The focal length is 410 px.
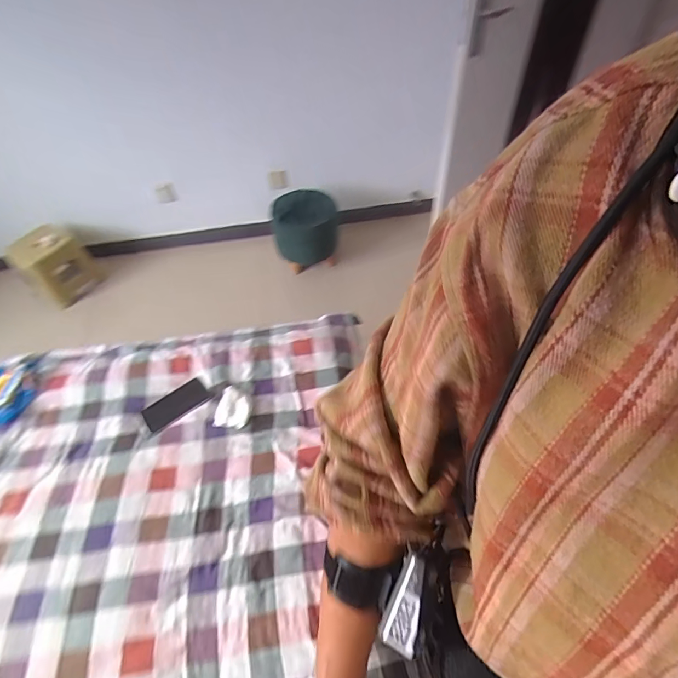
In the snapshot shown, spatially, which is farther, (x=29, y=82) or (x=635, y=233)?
(x=29, y=82)

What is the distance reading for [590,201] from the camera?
0.550ft

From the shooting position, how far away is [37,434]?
34.57 inches

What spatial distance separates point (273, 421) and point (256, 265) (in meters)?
1.325

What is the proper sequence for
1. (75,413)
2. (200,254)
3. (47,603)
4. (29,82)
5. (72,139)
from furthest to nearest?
(200,254), (72,139), (29,82), (75,413), (47,603)

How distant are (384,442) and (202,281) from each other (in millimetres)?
1893

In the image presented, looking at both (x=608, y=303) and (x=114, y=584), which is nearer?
(x=608, y=303)

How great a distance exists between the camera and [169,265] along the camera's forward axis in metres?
1.860

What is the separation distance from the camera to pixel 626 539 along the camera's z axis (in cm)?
17.7

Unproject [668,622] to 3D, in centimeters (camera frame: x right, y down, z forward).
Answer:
(13.2, 11.3, 16.3)

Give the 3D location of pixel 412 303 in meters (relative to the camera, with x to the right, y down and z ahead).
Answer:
(0.048, -0.023, 0.266)

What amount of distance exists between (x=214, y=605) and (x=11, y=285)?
1.778 metres

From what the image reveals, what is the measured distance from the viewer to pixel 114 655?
0.651 m

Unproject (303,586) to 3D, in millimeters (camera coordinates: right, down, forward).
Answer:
(-62, 426, 703)

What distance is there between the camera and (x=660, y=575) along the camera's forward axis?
16.7 centimetres

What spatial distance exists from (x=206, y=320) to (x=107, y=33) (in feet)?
5.076

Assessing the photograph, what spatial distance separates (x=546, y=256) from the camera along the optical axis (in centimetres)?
18.6

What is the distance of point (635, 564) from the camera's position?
17.4 centimetres

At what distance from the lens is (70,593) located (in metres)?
0.697

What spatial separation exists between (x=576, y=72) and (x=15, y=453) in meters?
2.071

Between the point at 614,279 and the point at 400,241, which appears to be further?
the point at 400,241

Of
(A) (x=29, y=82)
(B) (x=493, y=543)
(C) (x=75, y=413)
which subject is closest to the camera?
(B) (x=493, y=543)

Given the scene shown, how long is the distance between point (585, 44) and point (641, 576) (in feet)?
6.066
